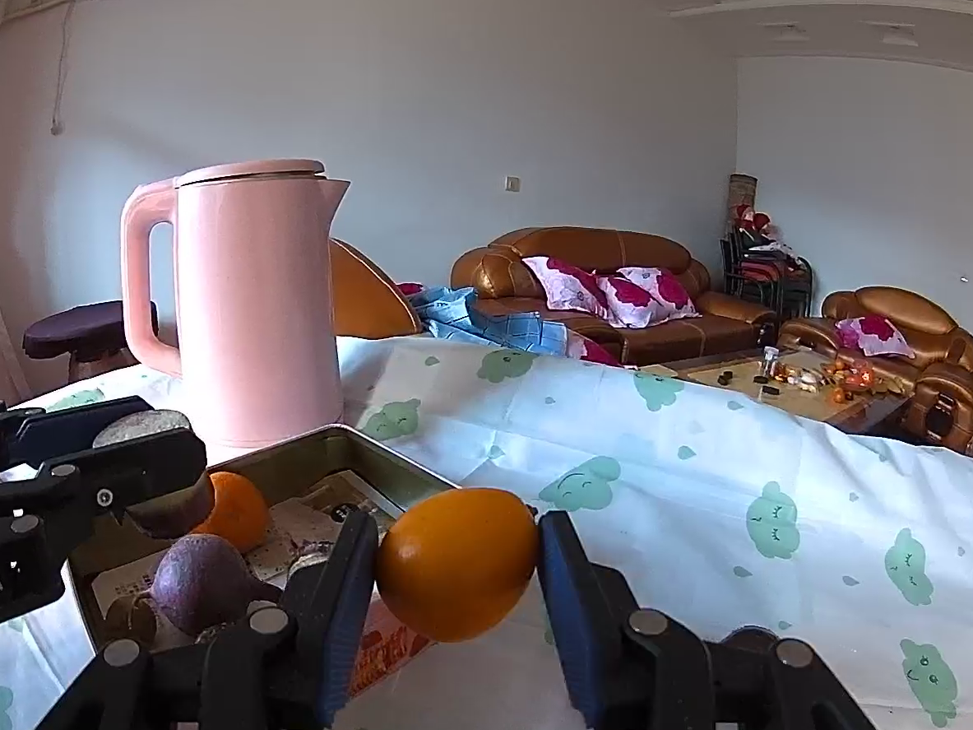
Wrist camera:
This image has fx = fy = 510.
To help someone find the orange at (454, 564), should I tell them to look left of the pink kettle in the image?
no

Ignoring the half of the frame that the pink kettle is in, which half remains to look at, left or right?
right

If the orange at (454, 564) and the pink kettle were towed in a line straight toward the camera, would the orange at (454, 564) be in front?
yes

